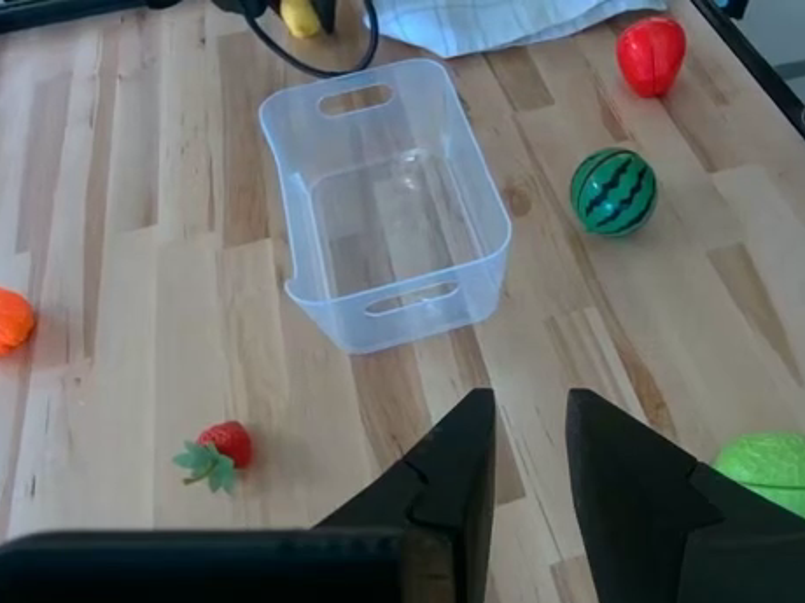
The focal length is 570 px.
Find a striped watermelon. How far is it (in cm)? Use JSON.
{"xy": [615, 177], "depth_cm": 39.4}
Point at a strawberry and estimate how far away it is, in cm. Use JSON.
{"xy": [217, 455], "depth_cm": 33.2}
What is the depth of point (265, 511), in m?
0.34
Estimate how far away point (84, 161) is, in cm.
50.3
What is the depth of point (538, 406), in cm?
36.8
